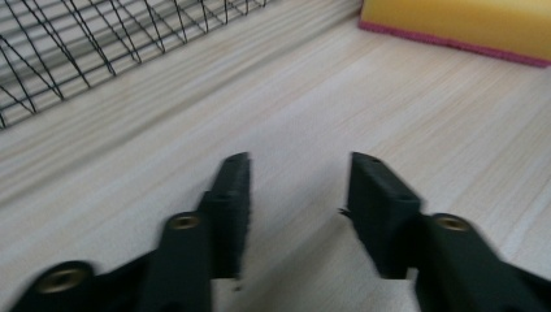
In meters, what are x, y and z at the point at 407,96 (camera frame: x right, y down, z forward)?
(0.069, -0.030, 0.145)

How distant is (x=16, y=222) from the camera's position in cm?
10.9

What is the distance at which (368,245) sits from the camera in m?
0.081

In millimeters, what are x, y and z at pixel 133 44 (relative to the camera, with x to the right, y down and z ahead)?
(-78, -61, 154)

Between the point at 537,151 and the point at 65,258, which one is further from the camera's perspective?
the point at 537,151

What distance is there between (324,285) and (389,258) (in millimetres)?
39

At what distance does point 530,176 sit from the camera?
127mm

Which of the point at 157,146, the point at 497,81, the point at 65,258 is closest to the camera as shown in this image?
the point at 65,258

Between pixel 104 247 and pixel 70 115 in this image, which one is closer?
pixel 104 247

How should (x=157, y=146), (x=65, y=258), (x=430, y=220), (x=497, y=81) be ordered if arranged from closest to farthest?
(x=430, y=220) → (x=65, y=258) → (x=157, y=146) → (x=497, y=81)

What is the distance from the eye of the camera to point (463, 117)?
14.1 cm

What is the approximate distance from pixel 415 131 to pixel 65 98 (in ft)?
0.560

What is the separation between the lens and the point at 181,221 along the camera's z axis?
6.8cm

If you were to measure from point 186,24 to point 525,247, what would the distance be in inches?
7.75

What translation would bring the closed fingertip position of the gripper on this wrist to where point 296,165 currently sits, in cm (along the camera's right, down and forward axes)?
(-0.1, -0.2, 1.3)

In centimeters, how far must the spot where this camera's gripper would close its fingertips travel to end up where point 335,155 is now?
2.5

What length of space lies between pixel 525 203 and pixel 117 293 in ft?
0.512

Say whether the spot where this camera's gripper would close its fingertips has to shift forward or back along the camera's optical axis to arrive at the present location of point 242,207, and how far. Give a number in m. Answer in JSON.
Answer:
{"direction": "back", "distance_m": 0.031}

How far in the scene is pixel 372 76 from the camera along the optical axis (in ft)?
0.495

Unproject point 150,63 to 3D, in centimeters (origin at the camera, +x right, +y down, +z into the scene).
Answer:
(-6.6, -4.9, 14.8)

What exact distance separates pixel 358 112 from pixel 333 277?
78 mm

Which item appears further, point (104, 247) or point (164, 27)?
point (164, 27)

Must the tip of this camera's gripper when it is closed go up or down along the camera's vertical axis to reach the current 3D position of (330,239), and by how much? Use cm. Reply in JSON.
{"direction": "down", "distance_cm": 2.7}

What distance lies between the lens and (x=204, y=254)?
0.057 m

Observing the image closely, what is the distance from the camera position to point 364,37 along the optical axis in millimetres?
164

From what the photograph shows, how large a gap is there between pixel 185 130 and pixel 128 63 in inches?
2.16

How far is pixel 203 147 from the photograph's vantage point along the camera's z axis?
12.7 cm
